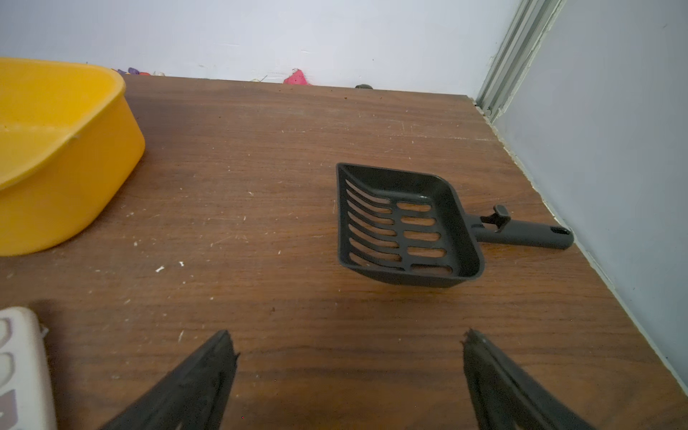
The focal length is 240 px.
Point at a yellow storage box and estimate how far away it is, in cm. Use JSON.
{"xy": [72, 144], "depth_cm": 16.3}
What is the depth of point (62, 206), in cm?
16.9
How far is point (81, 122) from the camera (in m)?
0.167
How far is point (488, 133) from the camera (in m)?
0.351
